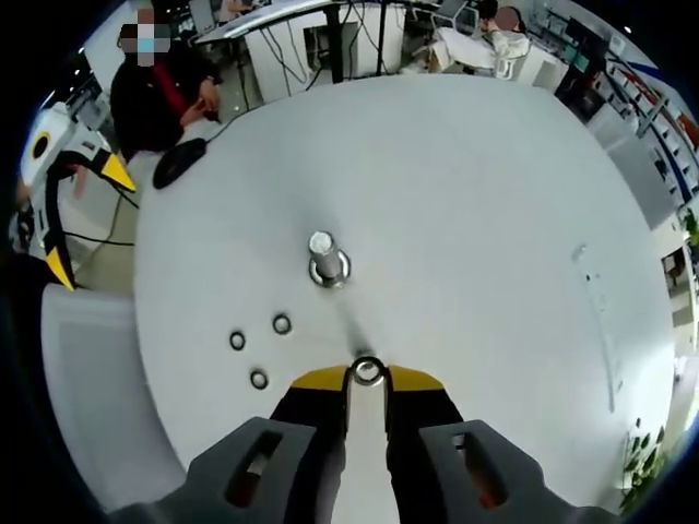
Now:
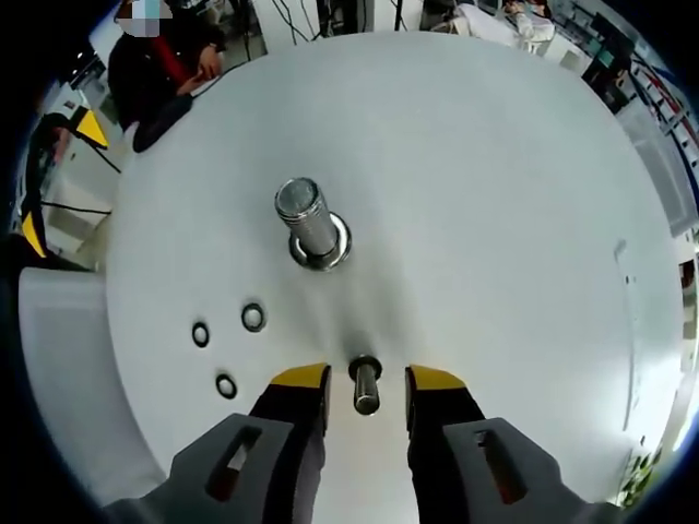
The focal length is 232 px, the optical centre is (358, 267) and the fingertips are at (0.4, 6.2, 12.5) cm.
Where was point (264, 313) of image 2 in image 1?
[291, 321]
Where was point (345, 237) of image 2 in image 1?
[346, 264]
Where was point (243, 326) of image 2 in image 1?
[274, 331]
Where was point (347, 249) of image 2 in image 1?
[349, 273]
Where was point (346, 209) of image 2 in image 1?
[345, 237]
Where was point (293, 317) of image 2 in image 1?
[314, 323]
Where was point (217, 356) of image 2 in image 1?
[252, 356]
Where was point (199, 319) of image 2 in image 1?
[235, 329]
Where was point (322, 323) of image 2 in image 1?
[335, 327]
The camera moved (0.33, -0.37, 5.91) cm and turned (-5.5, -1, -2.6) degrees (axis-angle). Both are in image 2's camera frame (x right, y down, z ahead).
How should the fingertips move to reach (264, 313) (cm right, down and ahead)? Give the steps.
In image 1: (291, 321)
Lens distortion: small
With the camera's turn undone = (291, 321) rotated by (5.5, 1, 2.6) degrees = (295, 295)
Disparity in x = 295 − 264 = 31 px
Pixels from centre = 295 − 358 = -63 px
Depth = (focal length × move right − pixels from centre × move ahead) ÷ disparity = (232 × 0.33 − (-63) × 5.91) ÷ 31 = (76.56 − (-372.33)) ÷ 31 = 448.89 ÷ 31 = 14.5 cm
Right of the camera ≈ -6.3 cm
Down from the camera ≈ 3.1 cm
From the fingertips = (right, down, depth) − fingertips = (-6.3, 3.1, 14.5) − (0.4, 6.2, 12.5) = (-6.7, -3.1, 2.0) cm
Would closing now pinch that exact spot? no
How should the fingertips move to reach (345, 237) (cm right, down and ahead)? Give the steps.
In image 1: (346, 264)
Lens distortion: small
With the camera's turn undone = (346, 264) rotated by (5.5, 1, 2.6) degrees = (351, 241)
Disparity in x = 351 − 345 = 6 px, too small to triangulate
Estimated depth ≈ 13.2 cm
Right of the camera = (x − centre x) × depth ÷ focal length = (345 − 358) × 13.2 ÷ 232 = -0.7 cm
Down from the camera = (y − centre y) × depth ÷ focal length = (237 − 267) × 13.2 ÷ 232 = -1.7 cm
From the fingertips = (right, down, depth) − fingertips = (-0.7, -1.7, 13.2) − (0.4, 6.2, 12.5) = (-1.1, -7.9, 0.7) cm
Would closing now pinch that exact spot? no
